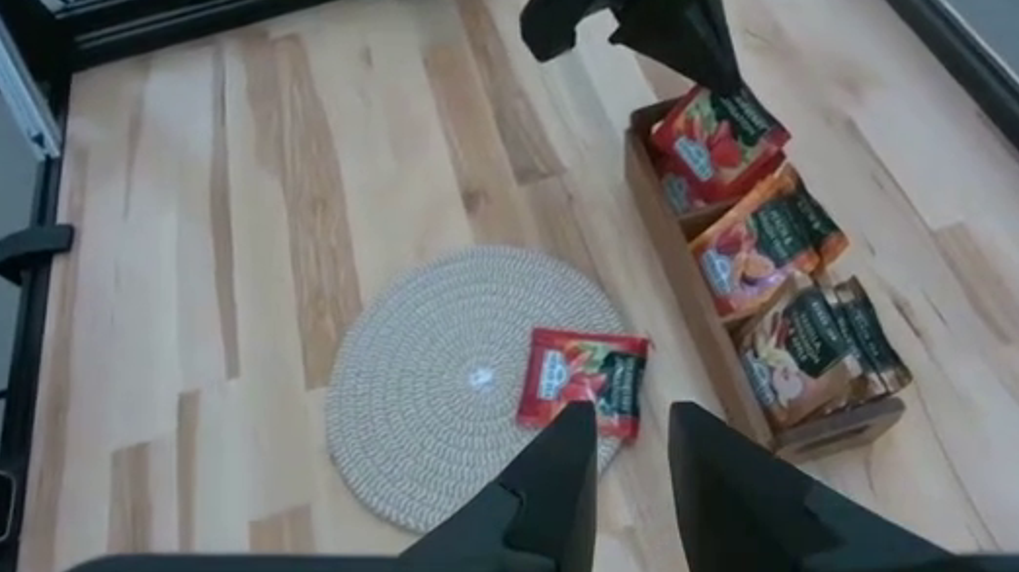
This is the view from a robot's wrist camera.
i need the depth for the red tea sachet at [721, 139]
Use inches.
16.1
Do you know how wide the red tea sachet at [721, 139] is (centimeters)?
6.6
